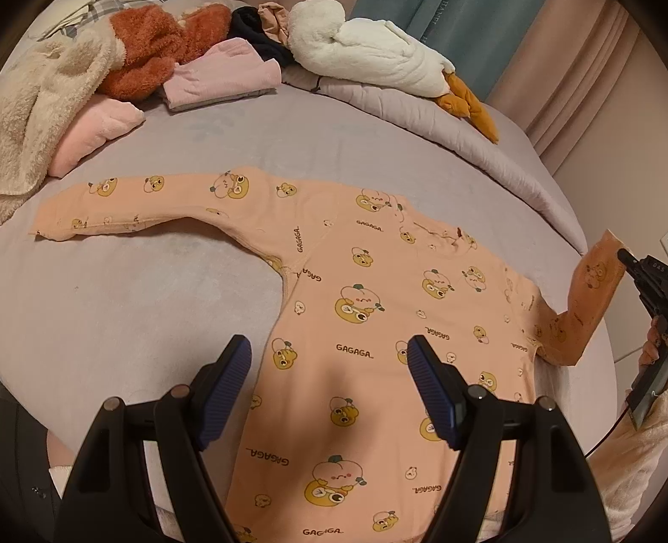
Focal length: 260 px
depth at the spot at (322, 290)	0.24 metres
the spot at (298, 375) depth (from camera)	0.19 metres
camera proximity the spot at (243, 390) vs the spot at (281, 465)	the spot at (281, 465)
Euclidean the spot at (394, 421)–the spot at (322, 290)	0.14 metres
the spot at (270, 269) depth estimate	0.24 metres
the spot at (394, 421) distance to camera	0.19 metres
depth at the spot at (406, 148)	0.50 metres
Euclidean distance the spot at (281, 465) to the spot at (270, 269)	0.17 metres
